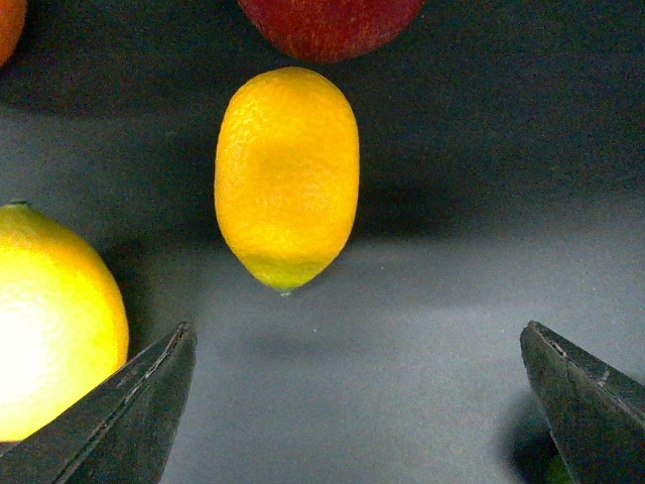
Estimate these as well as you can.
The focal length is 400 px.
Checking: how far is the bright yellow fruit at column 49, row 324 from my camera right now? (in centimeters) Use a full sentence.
The image puts the bright yellow fruit at column 49, row 324 at a depth of 12.3 centimetres.
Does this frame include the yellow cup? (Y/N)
N
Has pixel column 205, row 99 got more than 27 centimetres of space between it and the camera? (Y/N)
N
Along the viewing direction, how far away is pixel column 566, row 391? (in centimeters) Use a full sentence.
Pixel column 566, row 391 sits 8.4 centimetres from the camera.
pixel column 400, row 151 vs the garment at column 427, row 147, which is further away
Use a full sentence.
The camera can't see the garment from here.
